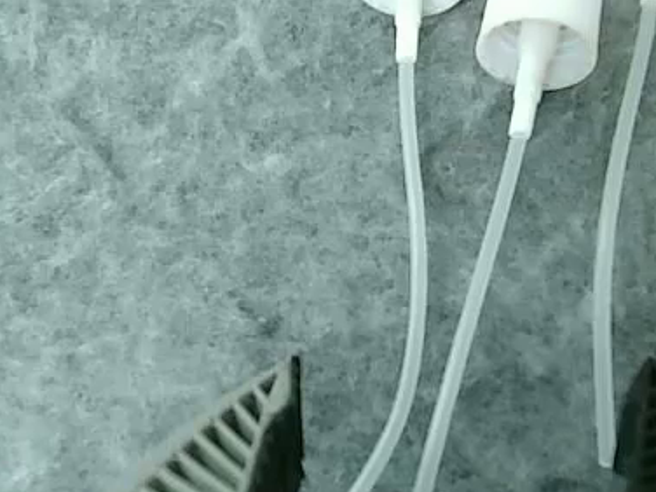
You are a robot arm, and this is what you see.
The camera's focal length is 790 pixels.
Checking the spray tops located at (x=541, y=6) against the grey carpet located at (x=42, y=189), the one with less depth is the spray tops.
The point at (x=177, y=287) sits 5.9 in from the camera.
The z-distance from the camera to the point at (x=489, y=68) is 5.9 in.
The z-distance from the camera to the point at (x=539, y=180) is 5.8 in.
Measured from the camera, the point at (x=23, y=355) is 6.0 in away.
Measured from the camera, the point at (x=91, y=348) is 5.9 in away.
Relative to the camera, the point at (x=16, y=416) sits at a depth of 5.9 in.
